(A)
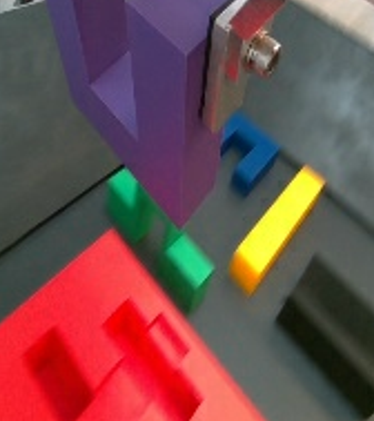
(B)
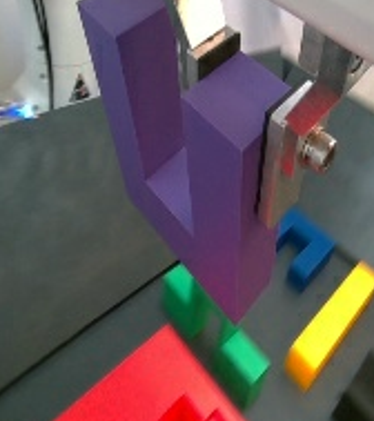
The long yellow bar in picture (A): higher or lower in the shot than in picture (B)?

higher

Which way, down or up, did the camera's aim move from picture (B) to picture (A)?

down

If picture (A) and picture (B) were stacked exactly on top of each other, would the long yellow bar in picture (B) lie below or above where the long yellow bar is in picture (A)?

below

